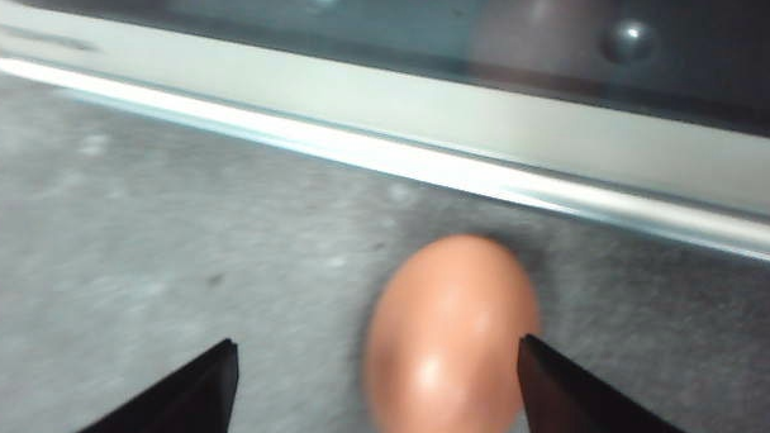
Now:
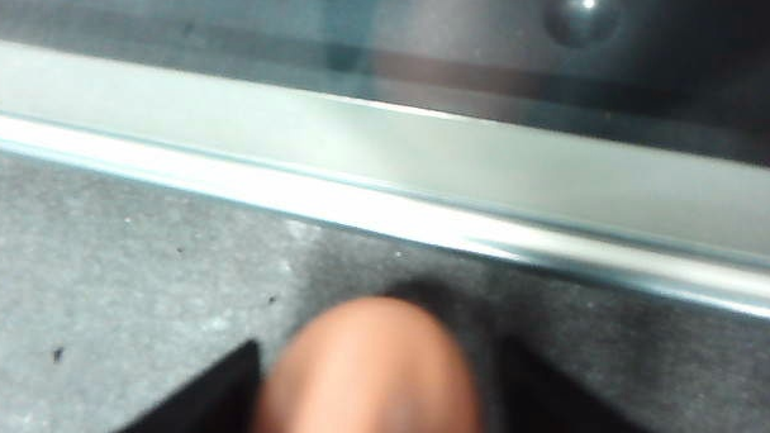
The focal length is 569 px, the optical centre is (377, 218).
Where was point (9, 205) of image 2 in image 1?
[177, 170]
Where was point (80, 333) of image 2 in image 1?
[233, 265]
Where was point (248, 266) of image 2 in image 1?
[361, 221]
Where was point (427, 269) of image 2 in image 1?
[499, 227]
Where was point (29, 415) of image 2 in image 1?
[195, 323]
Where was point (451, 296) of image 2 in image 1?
[518, 248]
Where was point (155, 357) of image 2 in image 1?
[290, 284]
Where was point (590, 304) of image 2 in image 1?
[626, 257]
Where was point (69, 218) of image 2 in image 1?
[223, 181]
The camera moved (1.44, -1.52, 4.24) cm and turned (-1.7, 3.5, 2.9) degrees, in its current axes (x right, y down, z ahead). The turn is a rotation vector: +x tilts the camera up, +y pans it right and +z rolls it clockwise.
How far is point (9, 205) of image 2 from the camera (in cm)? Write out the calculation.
In image 1: (177, 170)
Lens distortion: small
Without the rotation = (177, 170) rotated by (1.7, -3.5, -2.9) degrees = (134, 163)
Disparity in x = 134 - 9 = 125 px
Pixels from centre = 134 - 377 = -243 px
Depth = (focal length * move right - pixels from centre * move ahead) / disparity = (569 * 1.44 - (-243) * 4.24) / 125 = (819.36 - (-1030.32)) / 125 = 1849.68 / 125 = 14.8 cm
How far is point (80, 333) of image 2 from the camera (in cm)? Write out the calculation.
In image 1: (233, 265)
Lens distortion: small
Without the rotation = (233, 265) rotated by (1.7, -3.5, -2.9) degrees = (198, 257)
Disparity in x = 198 - 80 = 118 px
Pixels from centre = 198 - 377 = -179 px
Depth = (focal length * move right - pixels from centre * move ahead) / disparity = (569 * 1.44 - (-179) * 4.24) / 118 = (819.36 - (-758.96)) / 118 = 1578.32 / 118 = 13.4 cm
